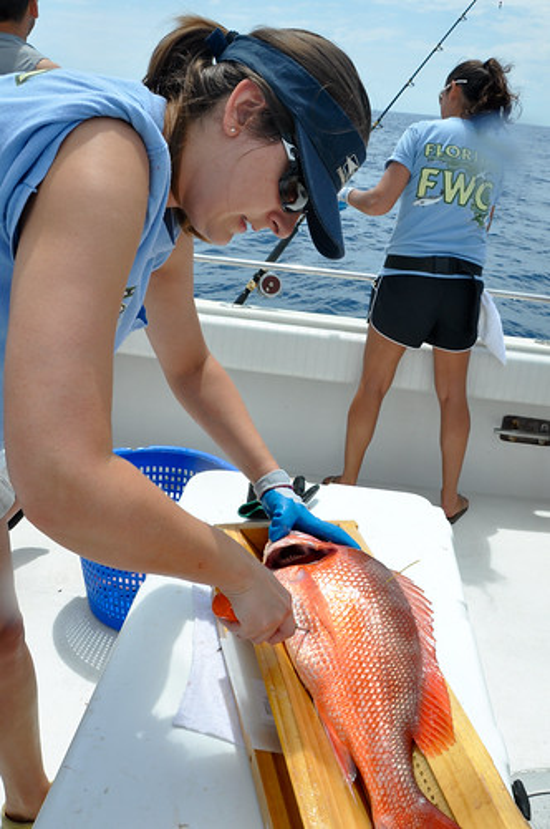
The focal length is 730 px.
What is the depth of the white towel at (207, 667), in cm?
133.4
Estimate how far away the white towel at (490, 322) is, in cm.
369.9
